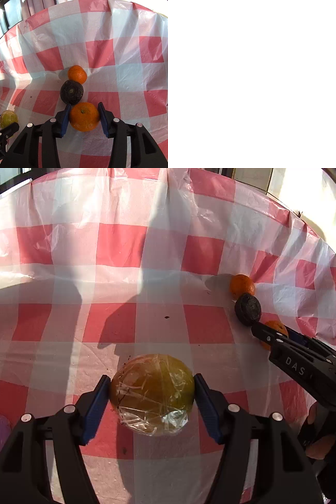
**closest to cam between the red-and-white checked plastic cloth at pixel [127, 246] and pixel [120, 369]?**
Pixel [120, 369].

**closest to cam between pixel [247, 318] and pixel [132, 410]?**
Pixel [132, 410].

**closest to cam between pixel [225, 432] and pixel [220, 350]?**
Pixel [225, 432].

**What's the range from the camera to pixel [176, 245]? Roughly is fine.**
16 centimetres.

**In three-dimensional space, how far apart are pixel [120, 369] and the red-and-white checked plastic cloth at pixel [127, 246]? Roughly is fine.**
13 centimetres.

**Is pixel [80, 295] less than 7 centimetres away from where the picture was taken?**
No.

**Distance from pixel [132, 410] to pixel [176, 245]? Roughly is fine.**
17 centimetres.

